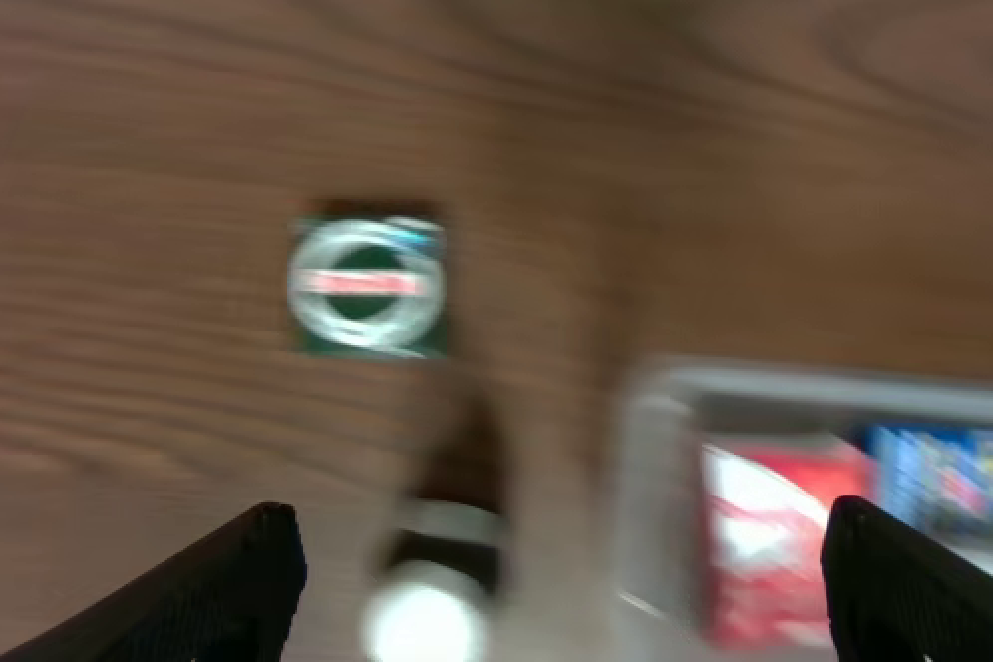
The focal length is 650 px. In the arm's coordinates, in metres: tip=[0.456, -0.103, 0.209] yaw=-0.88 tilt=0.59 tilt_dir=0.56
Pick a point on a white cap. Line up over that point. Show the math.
White cap: pixel (425, 613)
Where the gripper would land: (505, 432)
Offset right in the picture ≈ -0.025 m
Offset up in the picture ≈ -0.046 m
Picture right, in the arm's axes = (cos(yaw), sin(yaw)) = (cos(-0.88), sin(-0.88)) = (0.637, -0.771)
Picture up, in the arm's axes = (-sin(yaw), cos(yaw)) = (0.771, 0.637)
Move = offset right · picture right + offset up · picture up = -0.025 · (0.637, -0.771) + (-0.046) · (0.771, 0.637) = (-0.051, -0.010) m
New position = tip + move = (0.456, -0.103) + (-0.051, -0.010) = (0.405, -0.113) m
Length of the move = √((-0.051)² + (-0.010)²) = 0.052 m
Lined up before moving (within 0.02 m)? 0.052 ≥ 0.02, so no
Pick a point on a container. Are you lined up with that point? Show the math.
Container: pixel (694, 395)
Where the gripper would land: (505, 432)
Offset right in the picture ≈ 0.093 m
Offset up in the picture ≈ 0.018 m
Picture right, in the arm's axes = (cos(yaw), sin(yaw)) = (cos(-0.88), sin(-0.88)) = (0.637, -0.771)
Picture up, in the arm's axes = (-sin(yaw), cos(yaw)) = (0.771, 0.637)
Move = offset right · picture right + offset up · picture up = 0.093 · (0.637, -0.771) + 0.018 · (0.771, 0.637) = (0.073, -0.060) m
New position = tip + move = (0.456, -0.103) + (0.073, -0.060) = (0.529, -0.163) m
Length of the move = √(0.073² + (-0.060)²) = 0.094 m
Lined up (within 0.02 m)? 0.094 ≥ 0.02, so no
